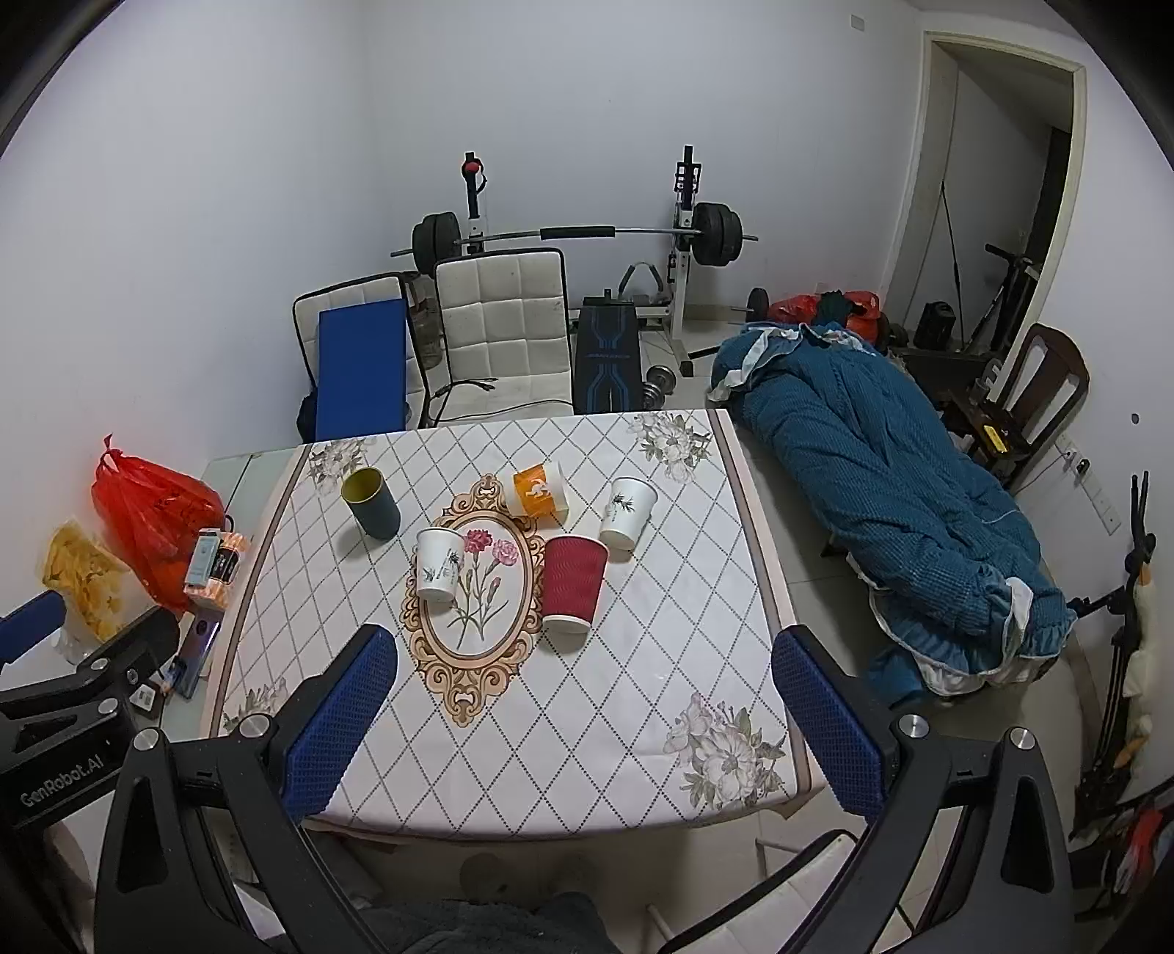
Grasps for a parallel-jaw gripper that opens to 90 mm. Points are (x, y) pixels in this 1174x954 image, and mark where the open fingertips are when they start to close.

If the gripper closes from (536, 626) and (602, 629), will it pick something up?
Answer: No

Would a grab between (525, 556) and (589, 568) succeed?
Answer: No

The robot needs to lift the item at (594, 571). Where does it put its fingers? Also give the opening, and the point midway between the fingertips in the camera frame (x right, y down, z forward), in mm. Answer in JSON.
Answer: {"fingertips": [[538, 585], [607, 589]], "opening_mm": 90, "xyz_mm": [-13, 115, 581]}

